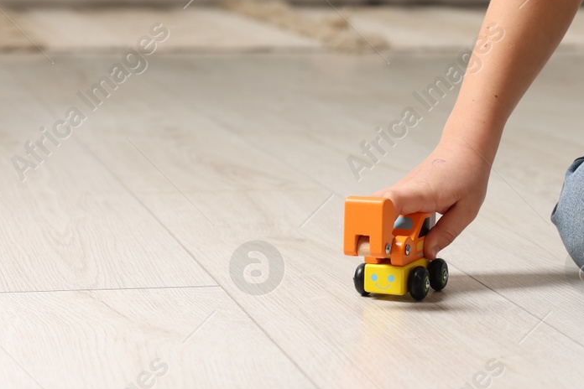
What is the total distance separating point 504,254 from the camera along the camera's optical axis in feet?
3.22

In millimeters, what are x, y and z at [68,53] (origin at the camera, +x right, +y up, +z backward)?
(-359, 229, -2206)

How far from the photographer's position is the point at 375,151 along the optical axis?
1.38m

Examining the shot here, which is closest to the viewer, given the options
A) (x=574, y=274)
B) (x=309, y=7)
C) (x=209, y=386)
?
(x=209, y=386)

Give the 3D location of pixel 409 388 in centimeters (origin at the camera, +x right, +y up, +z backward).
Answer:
(6, -10, -69)

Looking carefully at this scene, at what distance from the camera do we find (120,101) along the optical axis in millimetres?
1706

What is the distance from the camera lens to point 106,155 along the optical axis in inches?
53.4

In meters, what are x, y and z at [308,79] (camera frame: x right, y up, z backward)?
(0.02, 0.17, -1.93)

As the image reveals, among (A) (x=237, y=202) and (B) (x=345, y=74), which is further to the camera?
(B) (x=345, y=74)

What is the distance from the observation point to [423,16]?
9.34 feet

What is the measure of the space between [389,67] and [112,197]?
3.17 feet

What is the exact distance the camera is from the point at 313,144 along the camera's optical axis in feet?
4.67

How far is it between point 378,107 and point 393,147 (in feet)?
0.92

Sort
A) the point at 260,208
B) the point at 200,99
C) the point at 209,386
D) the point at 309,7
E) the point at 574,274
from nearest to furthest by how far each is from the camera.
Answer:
the point at 209,386
the point at 574,274
the point at 260,208
the point at 200,99
the point at 309,7

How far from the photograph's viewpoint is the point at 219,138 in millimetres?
1453

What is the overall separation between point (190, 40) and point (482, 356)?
1.69 m

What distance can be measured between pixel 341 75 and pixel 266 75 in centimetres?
11

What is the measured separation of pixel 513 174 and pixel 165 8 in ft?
6.08

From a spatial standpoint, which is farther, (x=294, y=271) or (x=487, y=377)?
(x=294, y=271)

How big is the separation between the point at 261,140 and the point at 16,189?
1.07 ft

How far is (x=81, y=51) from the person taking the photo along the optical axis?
2.22 m

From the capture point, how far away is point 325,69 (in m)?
2.05

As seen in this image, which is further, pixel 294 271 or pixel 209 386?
pixel 294 271
